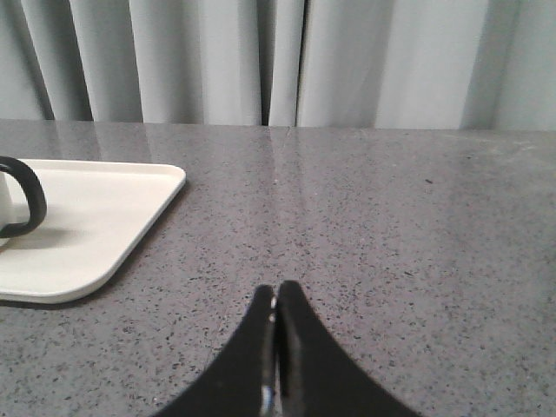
Find the depth of the spot at pixel (283,387). (in m) Reply in plain English.
Answer:
Depth: 0.086 m.
how about the spot at pixel (466,113), is it farther than 0.3 m from the camera
Answer yes or no.
Answer:
yes
How far away does the spot at pixel (355,17) sit from the point where this was shot (m)? Reply in plain English.
Answer:
Depth: 0.581 m.
From where this photo was taken, how far away is the spot at pixel (546,102) (m)? Reply in plain English.
Answer:
0.601 m, roughly.
I want the one farther from the camera, the spot at pixel (238,339) or the spot at pixel (132,123). Reply in plain English.
Answer:
The spot at pixel (132,123) is further.
